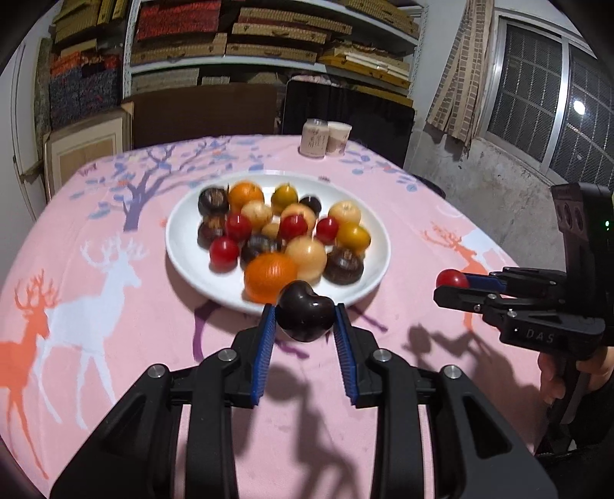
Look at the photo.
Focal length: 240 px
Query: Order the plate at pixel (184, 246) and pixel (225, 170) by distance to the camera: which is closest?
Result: the plate at pixel (184, 246)
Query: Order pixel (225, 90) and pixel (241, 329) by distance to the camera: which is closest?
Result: pixel (241, 329)
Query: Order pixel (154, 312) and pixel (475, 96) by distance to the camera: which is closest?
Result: pixel (154, 312)
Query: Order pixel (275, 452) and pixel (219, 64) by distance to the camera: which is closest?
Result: pixel (275, 452)
